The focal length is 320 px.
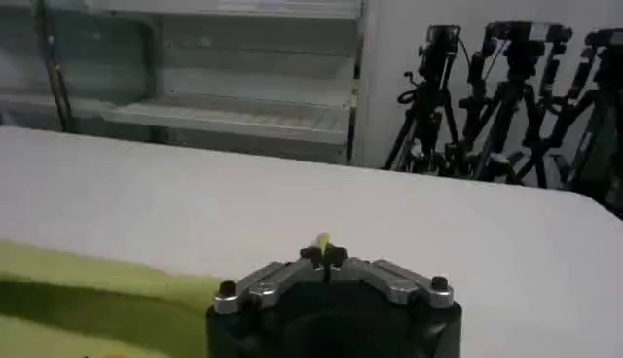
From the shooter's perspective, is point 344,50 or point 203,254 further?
point 344,50

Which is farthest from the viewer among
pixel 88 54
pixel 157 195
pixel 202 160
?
pixel 88 54

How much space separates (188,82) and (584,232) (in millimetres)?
1452

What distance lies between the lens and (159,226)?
1.248 ft

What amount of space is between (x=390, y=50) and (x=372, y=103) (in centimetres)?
22.8

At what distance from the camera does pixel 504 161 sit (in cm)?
111.8

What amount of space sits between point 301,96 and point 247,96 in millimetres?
239

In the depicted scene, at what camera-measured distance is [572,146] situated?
1.246 meters

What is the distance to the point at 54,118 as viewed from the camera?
1.175m

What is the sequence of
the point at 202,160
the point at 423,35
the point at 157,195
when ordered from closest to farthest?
the point at 157,195 → the point at 202,160 → the point at 423,35

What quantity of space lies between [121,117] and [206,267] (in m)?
1.061

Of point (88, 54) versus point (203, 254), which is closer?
point (203, 254)

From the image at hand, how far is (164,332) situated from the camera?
9.78 inches

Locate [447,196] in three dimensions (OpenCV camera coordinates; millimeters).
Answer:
(203, 17, 496)

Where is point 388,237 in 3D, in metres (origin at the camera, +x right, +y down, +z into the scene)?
(0.087, 0.062, 0.383)

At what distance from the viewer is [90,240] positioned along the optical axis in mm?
348

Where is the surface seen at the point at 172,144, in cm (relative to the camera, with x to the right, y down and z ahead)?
(-67.5, -19.3, 152.0)

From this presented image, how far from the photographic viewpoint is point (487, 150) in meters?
1.073

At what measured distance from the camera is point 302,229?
39.1 cm

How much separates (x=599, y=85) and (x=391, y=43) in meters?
0.718

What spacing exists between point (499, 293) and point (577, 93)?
1.172 metres

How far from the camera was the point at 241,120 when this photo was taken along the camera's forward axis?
3.644 feet

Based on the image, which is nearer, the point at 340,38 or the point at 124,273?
the point at 124,273
